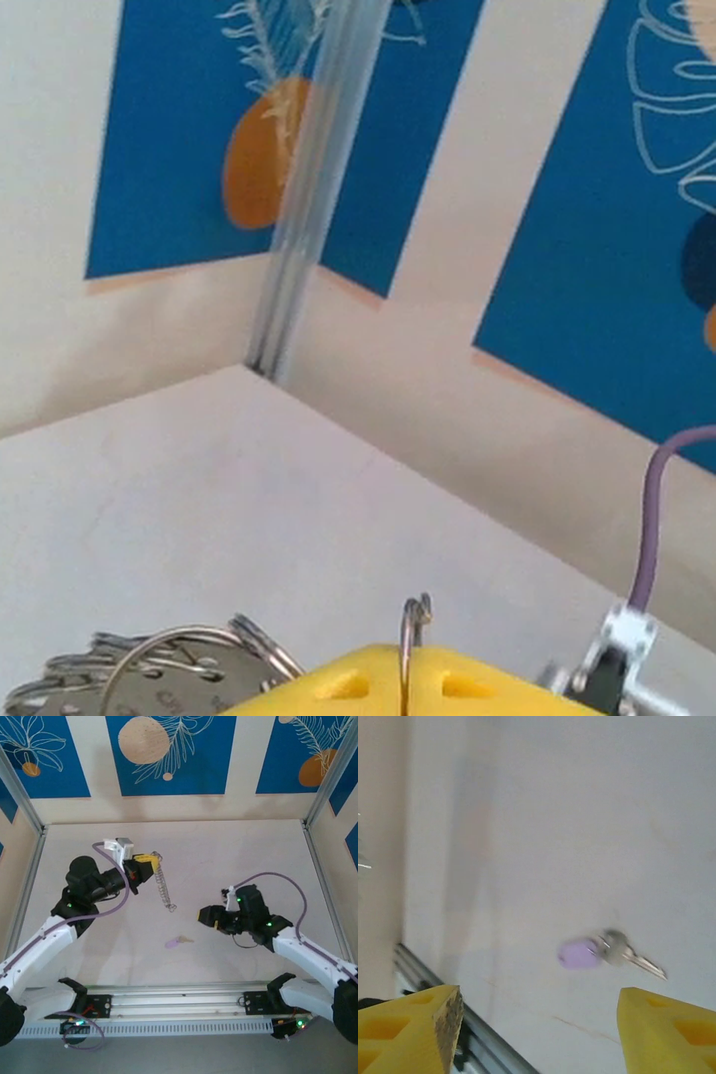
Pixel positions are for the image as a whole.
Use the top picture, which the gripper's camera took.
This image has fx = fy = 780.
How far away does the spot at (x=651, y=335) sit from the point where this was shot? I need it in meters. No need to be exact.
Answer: 0.72 m
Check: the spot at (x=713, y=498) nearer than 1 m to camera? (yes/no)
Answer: yes
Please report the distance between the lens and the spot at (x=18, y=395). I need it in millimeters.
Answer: 684 mm
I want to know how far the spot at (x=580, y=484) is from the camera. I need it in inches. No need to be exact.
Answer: 31 in
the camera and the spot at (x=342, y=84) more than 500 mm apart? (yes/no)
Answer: yes
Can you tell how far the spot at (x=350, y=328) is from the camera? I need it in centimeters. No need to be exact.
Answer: 90 cm
